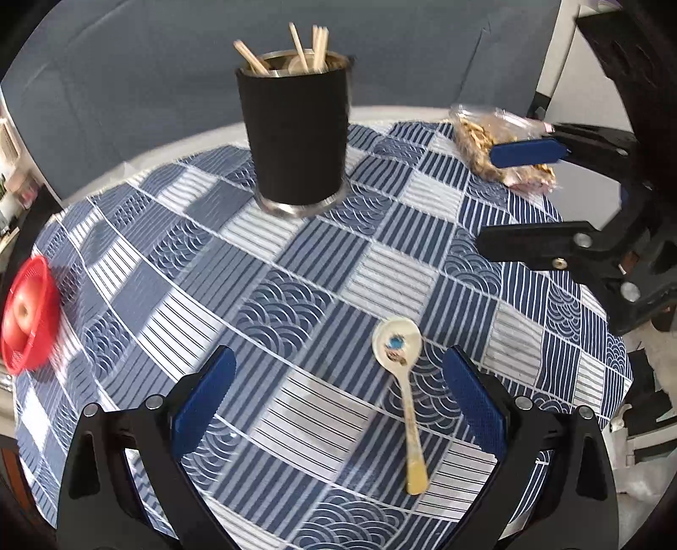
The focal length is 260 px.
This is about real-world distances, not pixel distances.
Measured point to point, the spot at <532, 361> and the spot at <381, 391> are 16.5 centimeters apart.
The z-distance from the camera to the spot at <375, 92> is 38.6 centimeters.
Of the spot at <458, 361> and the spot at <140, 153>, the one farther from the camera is the spot at <140, 153>.
